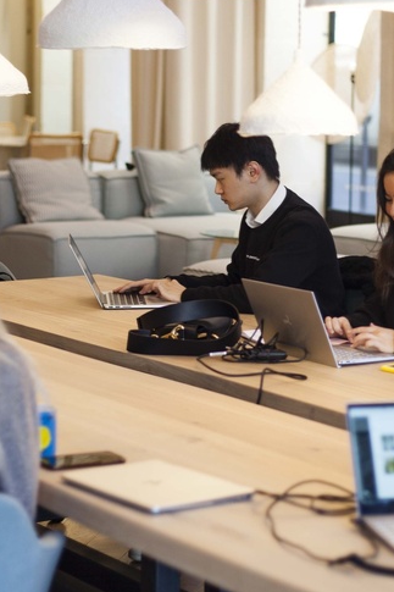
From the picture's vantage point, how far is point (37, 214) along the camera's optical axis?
29.8ft

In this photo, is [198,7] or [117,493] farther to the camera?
[198,7]

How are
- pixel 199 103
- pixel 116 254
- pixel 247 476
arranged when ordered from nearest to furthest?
pixel 247 476 < pixel 116 254 < pixel 199 103

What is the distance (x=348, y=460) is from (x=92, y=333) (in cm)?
147

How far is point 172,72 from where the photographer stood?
1052cm

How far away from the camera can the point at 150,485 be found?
2.43 metres

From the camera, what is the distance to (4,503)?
207 centimetres

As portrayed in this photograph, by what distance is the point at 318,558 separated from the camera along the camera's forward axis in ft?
6.86

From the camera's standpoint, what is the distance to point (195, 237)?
29.4 feet

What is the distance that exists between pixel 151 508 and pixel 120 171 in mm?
7715

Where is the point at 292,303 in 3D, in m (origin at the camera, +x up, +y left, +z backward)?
(-0.02, -0.25, -3.62)

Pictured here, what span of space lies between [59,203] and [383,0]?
21.6 feet

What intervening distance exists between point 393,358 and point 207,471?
48.0 inches

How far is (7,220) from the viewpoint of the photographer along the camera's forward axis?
30.5 ft

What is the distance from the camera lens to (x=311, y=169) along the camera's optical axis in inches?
425

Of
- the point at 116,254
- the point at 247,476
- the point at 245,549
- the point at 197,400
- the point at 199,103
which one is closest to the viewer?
the point at 245,549

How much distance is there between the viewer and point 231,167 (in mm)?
4331

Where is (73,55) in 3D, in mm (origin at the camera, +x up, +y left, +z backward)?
(2479, 1271, -14194)

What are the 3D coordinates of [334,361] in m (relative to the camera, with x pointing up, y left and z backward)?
(-0.17, -0.36, -3.58)

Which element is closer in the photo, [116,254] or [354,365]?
[354,365]

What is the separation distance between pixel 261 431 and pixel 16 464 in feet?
2.34

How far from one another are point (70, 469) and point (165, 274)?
649 centimetres

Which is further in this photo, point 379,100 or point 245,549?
point 379,100
